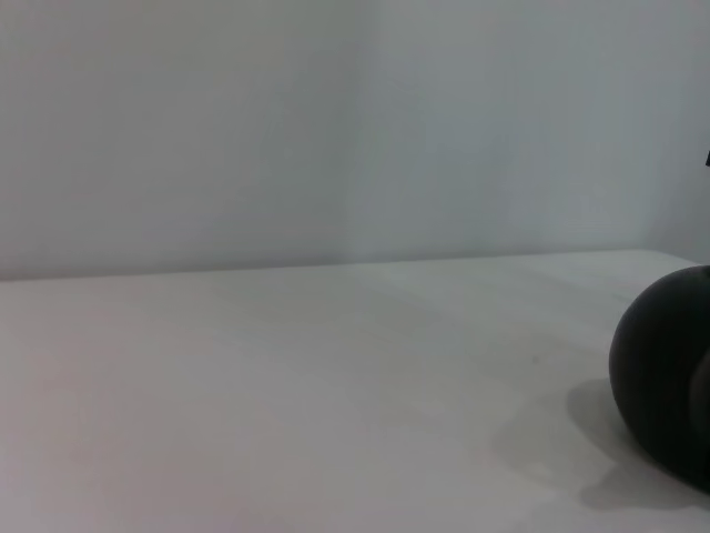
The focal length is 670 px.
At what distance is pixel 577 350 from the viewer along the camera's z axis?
0.445 m

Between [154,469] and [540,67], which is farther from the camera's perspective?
[540,67]

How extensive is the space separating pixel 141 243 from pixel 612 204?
446 millimetres

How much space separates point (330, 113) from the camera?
47.1 centimetres

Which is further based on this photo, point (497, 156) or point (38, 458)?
point (497, 156)

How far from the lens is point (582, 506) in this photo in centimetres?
28.9

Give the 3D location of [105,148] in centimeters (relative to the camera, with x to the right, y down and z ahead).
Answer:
(-14.6, -7.3, 41.1)

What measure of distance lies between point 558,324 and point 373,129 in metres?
0.193

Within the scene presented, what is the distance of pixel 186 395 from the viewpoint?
13.10 inches

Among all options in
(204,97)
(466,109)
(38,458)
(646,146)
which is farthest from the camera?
(646,146)

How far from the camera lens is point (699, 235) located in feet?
2.436

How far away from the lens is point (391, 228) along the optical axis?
0.543 m

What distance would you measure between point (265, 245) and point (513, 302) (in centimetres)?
19.1

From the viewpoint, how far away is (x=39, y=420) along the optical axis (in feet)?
0.983

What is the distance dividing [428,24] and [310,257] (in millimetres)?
188

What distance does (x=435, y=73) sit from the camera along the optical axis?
0.498 meters

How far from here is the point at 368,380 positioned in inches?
14.56

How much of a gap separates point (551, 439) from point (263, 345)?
0.165 metres

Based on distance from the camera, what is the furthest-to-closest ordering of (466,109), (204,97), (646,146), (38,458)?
1. (646,146)
2. (466,109)
3. (204,97)
4. (38,458)

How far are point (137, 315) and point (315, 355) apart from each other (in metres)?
0.113

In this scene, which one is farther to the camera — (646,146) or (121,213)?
(646,146)

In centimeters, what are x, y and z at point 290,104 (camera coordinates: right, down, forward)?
(-3.8, -11.0, 45.3)

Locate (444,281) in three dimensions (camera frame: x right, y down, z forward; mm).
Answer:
(77, 10, 535)
